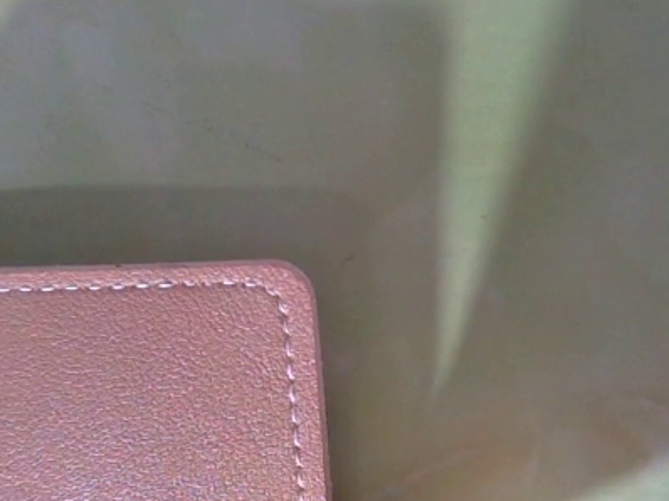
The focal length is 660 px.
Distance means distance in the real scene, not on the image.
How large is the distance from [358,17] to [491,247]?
0.032m

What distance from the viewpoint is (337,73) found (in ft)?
0.274

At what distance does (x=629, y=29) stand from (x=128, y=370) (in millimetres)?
75

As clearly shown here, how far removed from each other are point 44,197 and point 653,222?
0.081 meters

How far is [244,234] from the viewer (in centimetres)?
9.0

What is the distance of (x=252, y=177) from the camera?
0.088 metres

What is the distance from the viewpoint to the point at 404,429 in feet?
0.292

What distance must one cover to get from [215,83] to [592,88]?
0.153 ft

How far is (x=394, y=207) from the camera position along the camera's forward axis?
8.4 cm

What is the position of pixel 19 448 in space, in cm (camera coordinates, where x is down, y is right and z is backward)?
(2.7, -4.2, -8.9)

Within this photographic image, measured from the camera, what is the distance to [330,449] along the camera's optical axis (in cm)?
9.2

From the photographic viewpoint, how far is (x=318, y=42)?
83mm

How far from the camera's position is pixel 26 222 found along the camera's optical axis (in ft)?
0.319

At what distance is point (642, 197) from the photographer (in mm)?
77

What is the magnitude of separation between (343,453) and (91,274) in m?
0.042

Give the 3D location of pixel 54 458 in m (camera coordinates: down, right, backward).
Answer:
(0.028, -0.038, -0.088)

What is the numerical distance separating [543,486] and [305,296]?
0.042 m

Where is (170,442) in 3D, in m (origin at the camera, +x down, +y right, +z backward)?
(0.026, -0.022, -0.087)
